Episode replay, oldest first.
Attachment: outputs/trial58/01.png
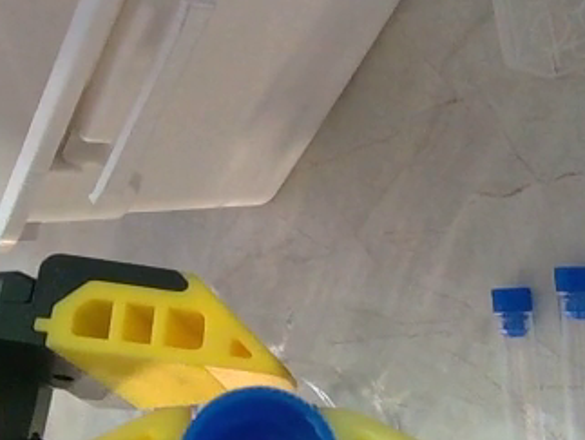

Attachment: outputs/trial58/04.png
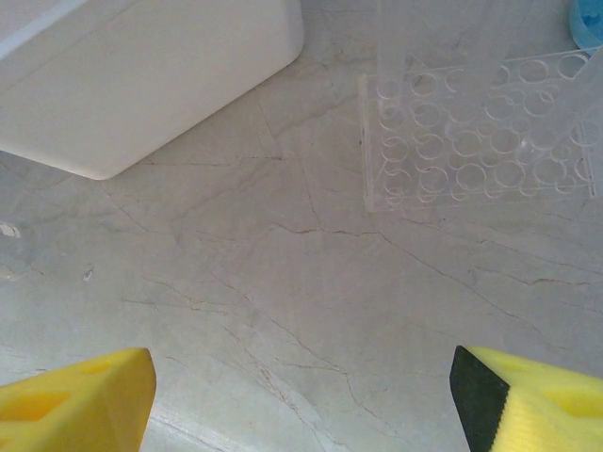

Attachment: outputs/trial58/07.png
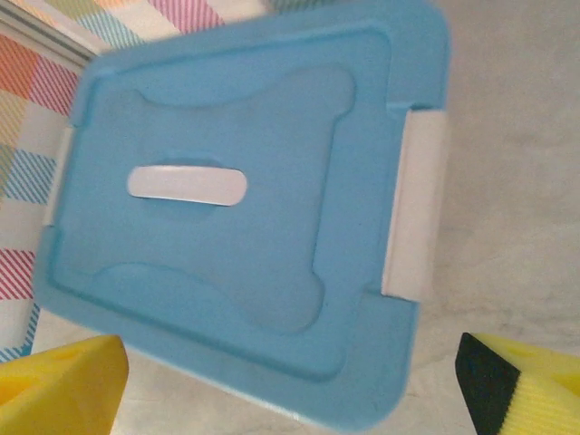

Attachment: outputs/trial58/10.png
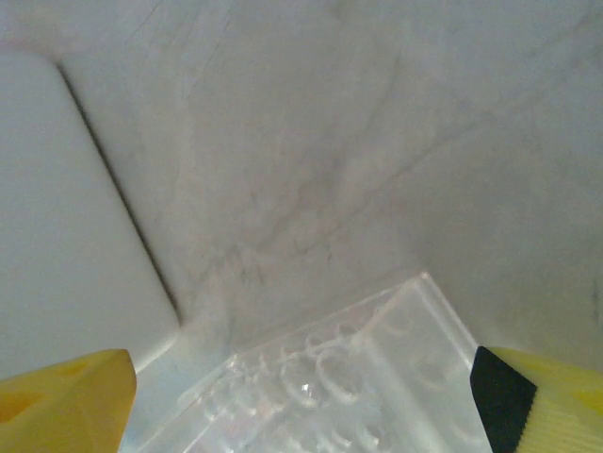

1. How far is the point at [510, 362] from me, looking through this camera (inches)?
About 3.1 in
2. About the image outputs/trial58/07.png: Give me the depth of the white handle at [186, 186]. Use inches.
About 9.6 in
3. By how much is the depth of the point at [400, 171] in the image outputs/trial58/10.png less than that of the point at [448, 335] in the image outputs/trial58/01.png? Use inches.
9.4 in
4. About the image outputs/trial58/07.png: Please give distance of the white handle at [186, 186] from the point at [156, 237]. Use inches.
About 1.8 in
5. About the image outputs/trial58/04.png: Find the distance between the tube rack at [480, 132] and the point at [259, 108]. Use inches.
About 5.8 in
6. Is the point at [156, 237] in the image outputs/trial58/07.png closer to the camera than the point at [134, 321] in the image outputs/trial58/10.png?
No
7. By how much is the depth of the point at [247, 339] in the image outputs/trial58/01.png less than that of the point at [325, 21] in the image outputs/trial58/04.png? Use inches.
3.4 in
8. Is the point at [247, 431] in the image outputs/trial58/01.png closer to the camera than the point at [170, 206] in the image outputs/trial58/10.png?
Yes
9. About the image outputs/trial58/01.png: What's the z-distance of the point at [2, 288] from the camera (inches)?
About 7.1 in
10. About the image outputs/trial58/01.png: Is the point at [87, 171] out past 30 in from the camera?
No
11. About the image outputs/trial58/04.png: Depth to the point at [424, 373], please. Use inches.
About 8.2 in
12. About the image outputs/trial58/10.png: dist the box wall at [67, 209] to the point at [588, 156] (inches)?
About 8.5 in
